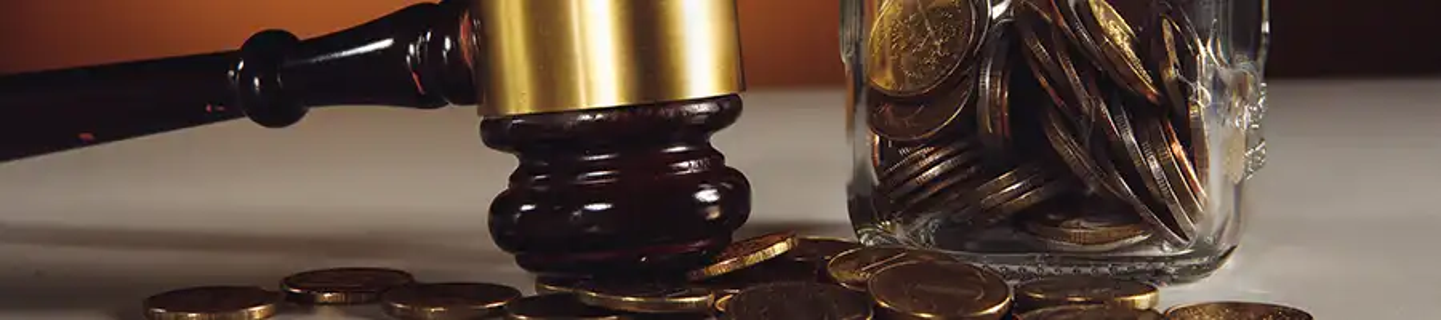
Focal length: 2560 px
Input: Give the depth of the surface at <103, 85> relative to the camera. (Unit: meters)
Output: 0.382 meters.
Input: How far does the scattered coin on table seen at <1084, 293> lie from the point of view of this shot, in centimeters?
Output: 36.7 centimeters.
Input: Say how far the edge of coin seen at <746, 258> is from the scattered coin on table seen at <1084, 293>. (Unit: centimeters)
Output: 5.2 centimeters.
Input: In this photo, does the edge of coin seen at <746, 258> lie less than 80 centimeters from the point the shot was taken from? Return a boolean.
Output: True
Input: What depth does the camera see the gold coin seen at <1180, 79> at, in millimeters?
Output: 373 millimeters.
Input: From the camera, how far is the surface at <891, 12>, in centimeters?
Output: 39.4 centimeters.
